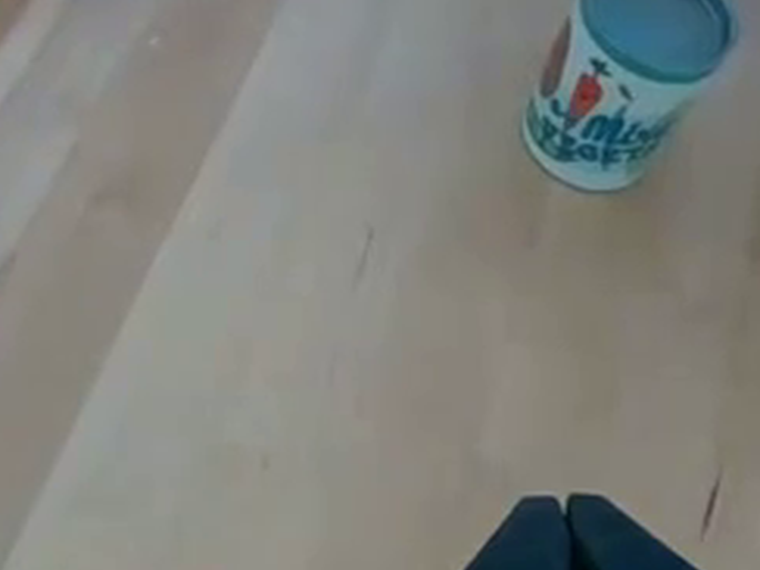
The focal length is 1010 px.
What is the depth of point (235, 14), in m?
0.444
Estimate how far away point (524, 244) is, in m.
0.435
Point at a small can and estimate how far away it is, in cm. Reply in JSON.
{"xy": [643, 45], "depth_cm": 38.9}
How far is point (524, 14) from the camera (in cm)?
48.6
